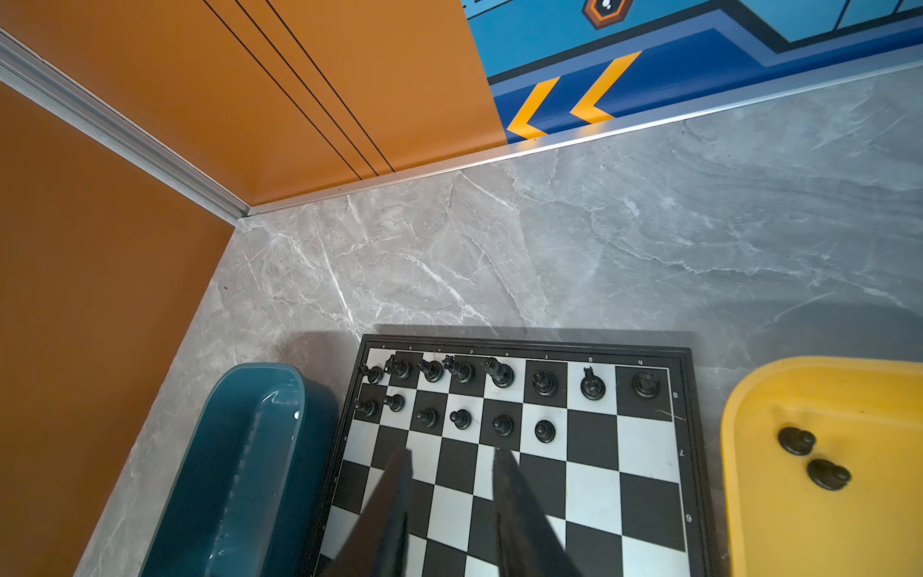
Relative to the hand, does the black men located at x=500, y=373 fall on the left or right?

right

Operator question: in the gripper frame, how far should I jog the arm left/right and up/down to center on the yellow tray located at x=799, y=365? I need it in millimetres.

right by 194 millimetres, down by 32 millimetres

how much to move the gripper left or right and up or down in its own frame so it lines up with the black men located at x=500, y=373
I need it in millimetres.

right by 44 millimetres, down by 97 millimetres

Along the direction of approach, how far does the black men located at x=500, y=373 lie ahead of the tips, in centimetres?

14.3 centimetres

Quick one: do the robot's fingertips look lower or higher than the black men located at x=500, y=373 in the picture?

lower

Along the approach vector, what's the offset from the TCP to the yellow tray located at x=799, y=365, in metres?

0.075 metres

